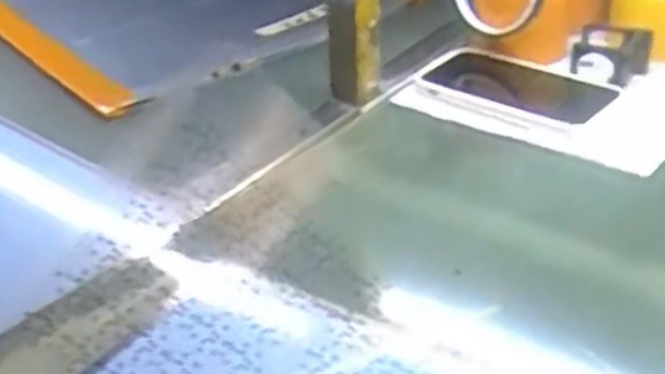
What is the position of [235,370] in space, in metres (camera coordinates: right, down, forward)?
(-0.044, 0.083, 0.405)

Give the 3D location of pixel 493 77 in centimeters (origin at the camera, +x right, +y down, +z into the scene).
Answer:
(14.8, -10.1, 84.1)

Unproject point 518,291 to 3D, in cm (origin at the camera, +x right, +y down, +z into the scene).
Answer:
(13.6, 7.7, 67.0)

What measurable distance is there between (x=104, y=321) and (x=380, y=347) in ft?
0.419

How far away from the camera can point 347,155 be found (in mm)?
692

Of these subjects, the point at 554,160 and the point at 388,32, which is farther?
the point at 388,32

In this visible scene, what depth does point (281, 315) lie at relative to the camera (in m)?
0.415

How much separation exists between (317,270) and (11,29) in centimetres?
75.2

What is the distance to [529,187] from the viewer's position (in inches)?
26.50

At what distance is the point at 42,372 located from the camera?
384 millimetres

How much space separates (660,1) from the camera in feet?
2.613

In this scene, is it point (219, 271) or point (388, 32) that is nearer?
point (219, 271)

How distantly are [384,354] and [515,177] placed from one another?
29.1cm

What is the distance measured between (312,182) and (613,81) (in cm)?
26.7

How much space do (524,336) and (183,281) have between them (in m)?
0.371

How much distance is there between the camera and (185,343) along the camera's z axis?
400 millimetres

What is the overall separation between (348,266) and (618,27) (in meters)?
0.441

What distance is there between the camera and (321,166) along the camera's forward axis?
679 mm

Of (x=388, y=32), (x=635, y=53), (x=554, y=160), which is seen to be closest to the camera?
(x=554, y=160)

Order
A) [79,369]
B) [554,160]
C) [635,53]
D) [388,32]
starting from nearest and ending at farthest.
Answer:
[79,369]
[554,160]
[635,53]
[388,32]

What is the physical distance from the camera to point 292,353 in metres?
0.413

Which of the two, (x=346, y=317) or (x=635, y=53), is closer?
(x=346, y=317)

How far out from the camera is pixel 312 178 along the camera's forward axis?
67.0cm
